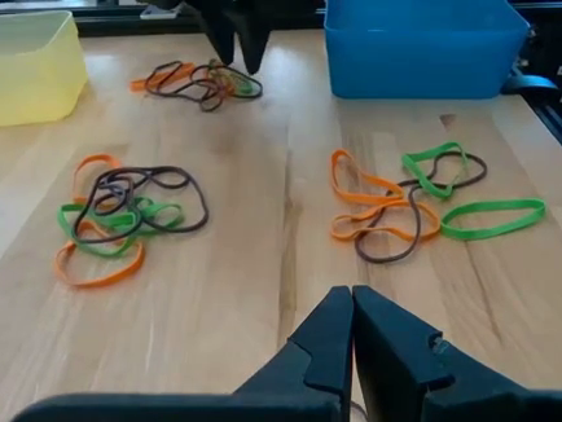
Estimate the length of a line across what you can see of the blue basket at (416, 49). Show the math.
Actual size: about 17.3 cm
Opposite edges: (328, 49), (519, 49)
Size in pixels = 519 - 328 = 191 px
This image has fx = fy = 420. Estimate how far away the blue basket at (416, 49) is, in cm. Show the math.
Distance from the camera = focal length * actual size / size in pixels = 420 * 17.3 / 191 = 38.0 cm
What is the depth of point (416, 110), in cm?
40.6
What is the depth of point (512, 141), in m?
0.362
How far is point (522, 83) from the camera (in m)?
0.423
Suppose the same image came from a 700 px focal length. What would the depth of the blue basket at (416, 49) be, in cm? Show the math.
Distance from the camera = focal length * actual size / size in pixels = 700 * 17.3 / 191 = 63.4 cm
